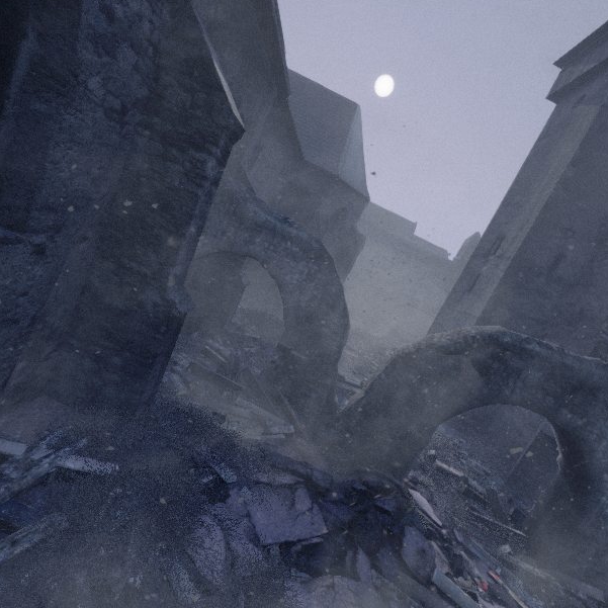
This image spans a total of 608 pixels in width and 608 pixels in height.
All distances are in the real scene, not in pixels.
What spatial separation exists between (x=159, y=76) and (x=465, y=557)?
29.6 feet

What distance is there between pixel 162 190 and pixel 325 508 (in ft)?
17.1

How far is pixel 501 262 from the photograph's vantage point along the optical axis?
11.9m

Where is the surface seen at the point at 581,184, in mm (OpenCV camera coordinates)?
(9329, -4029, 10809)

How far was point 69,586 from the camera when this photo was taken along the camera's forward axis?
2.94m

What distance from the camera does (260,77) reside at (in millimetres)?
7225

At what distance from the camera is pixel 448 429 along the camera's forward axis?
12.1 m

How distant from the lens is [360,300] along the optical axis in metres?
32.1

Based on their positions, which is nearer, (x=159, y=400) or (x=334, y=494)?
(x=334, y=494)

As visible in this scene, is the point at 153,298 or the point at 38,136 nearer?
the point at 38,136

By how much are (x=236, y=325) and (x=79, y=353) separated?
6247 millimetres

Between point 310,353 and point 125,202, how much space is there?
4621 mm

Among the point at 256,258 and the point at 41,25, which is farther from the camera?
the point at 256,258

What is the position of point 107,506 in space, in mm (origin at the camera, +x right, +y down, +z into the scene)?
(-2152, 2214, 3585)

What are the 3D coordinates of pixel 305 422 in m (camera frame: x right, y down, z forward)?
(0.02, 2.74, 7.54)

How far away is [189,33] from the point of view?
4.03 metres

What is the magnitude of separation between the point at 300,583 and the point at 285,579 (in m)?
0.19

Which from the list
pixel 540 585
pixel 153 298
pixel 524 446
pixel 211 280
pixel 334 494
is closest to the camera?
pixel 153 298

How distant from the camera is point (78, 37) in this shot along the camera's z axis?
9.97 feet

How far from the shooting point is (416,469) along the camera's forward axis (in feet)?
26.3

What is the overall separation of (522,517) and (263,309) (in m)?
10.7

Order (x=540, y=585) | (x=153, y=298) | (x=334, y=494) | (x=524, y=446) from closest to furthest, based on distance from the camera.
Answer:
(x=153, y=298), (x=334, y=494), (x=540, y=585), (x=524, y=446)

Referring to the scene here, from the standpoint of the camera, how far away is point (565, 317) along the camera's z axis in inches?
440
